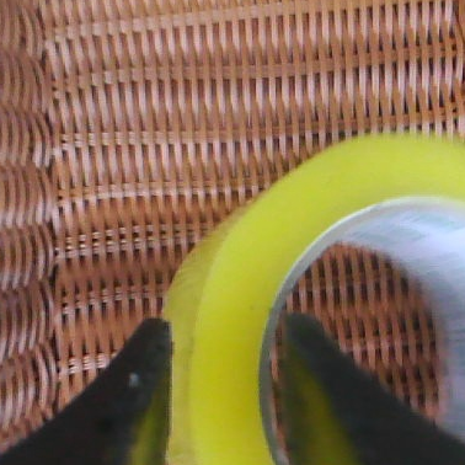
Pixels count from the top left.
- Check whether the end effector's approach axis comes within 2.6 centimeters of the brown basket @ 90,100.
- Nope
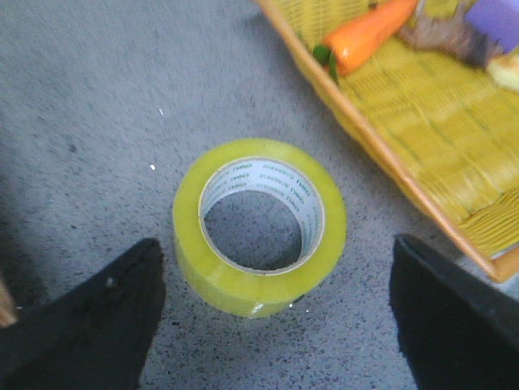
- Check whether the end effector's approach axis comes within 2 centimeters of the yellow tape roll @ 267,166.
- Nope
